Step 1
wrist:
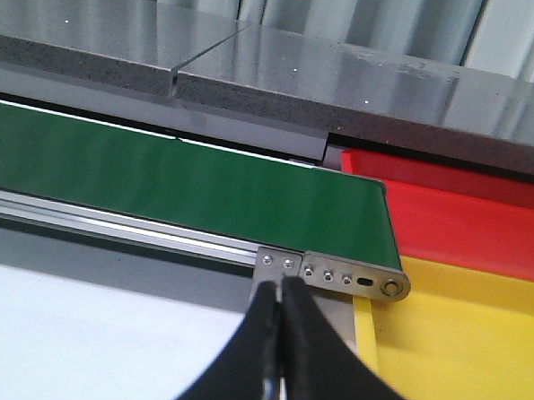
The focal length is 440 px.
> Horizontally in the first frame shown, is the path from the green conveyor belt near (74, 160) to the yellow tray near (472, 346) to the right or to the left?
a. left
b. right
b. right
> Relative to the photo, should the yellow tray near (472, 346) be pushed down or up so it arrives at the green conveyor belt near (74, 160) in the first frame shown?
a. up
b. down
a. up
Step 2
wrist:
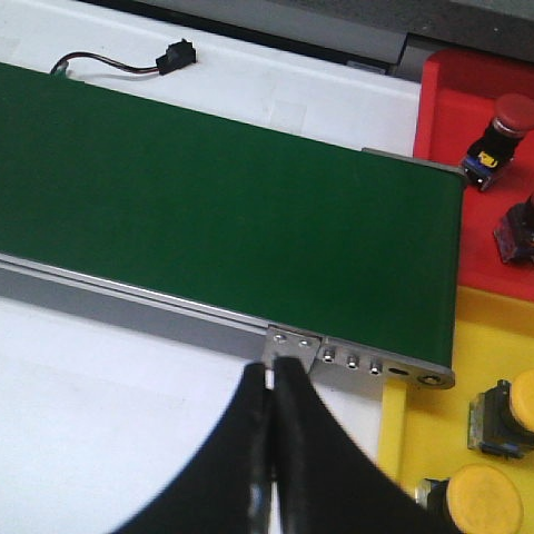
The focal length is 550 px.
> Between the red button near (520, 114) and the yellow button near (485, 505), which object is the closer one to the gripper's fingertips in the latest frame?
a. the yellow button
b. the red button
a. the yellow button
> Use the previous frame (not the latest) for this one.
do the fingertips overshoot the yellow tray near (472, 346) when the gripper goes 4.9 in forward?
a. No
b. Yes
a. No
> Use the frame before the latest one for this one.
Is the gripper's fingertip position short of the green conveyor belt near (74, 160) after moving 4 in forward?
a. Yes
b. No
a. Yes
